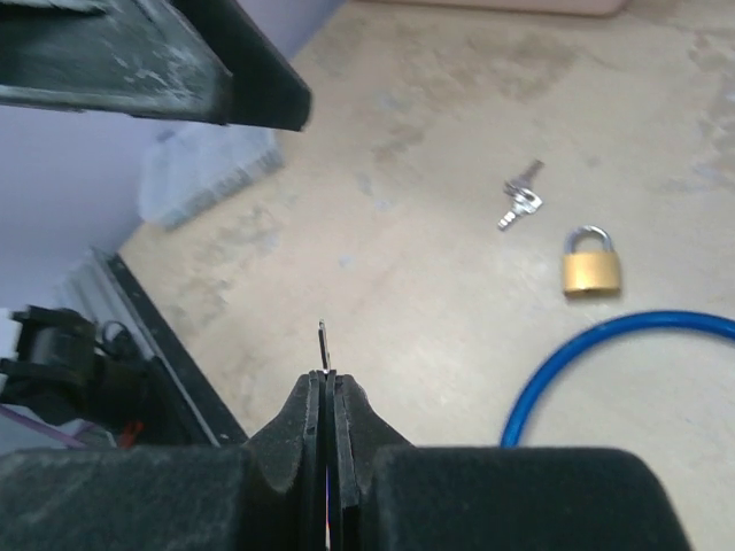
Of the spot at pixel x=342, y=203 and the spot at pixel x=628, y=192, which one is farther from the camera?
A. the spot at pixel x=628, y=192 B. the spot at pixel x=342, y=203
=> B
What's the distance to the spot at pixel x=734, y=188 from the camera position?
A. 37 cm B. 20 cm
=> A
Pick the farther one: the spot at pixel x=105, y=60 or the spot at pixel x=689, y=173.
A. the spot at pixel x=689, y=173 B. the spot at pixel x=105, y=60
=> A
